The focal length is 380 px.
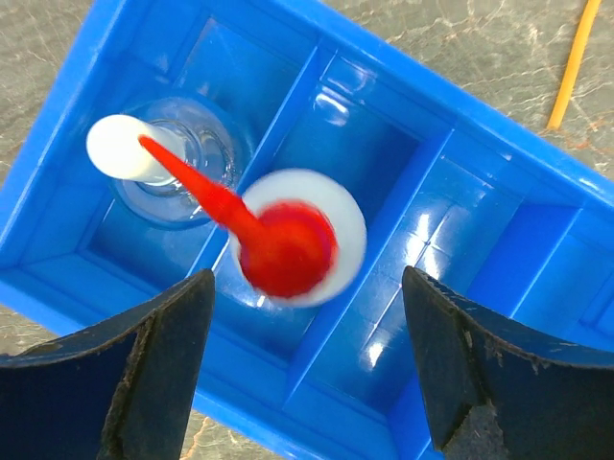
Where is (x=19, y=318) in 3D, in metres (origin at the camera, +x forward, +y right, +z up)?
(0.269, -0.212, -0.063)

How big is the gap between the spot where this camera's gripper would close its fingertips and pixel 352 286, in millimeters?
68

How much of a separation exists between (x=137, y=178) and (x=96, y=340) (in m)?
0.100

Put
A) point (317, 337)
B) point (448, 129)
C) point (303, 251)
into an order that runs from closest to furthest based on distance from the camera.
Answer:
point (303, 251) < point (448, 129) < point (317, 337)

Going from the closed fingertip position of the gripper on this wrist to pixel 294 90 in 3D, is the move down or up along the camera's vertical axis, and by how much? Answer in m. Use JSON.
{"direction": "up", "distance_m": 0.092}

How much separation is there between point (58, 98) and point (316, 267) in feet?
0.495

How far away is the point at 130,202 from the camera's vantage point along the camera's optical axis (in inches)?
8.01

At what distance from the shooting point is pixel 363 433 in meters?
0.230

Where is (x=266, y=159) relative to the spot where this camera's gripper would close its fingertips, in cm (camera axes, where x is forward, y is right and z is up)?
(7.6, -2.6, 6.2)

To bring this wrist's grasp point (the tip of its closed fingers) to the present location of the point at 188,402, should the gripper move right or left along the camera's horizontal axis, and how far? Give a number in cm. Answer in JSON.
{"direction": "left", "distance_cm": 3.8}

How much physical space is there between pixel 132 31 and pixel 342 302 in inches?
7.00

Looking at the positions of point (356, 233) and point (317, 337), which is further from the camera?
point (317, 337)

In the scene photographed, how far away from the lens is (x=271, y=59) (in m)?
0.246

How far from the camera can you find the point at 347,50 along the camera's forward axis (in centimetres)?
17.3

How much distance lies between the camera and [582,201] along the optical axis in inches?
7.38

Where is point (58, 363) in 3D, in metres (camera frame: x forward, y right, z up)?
(0.062, -0.042, -0.022)

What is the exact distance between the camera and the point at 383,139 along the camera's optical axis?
25.1cm

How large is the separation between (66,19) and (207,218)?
0.176 m

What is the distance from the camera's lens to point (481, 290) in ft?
0.803

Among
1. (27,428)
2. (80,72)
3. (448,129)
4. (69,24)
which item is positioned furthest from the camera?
(69,24)

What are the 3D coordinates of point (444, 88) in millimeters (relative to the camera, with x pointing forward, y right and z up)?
(169, 60, 65)

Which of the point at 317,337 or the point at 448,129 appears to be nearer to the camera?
the point at 448,129

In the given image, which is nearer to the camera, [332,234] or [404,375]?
[332,234]

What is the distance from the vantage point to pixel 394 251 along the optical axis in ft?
0.845

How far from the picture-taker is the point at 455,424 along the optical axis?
9.6cm

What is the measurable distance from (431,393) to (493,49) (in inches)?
9.29

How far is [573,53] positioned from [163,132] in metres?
0.265
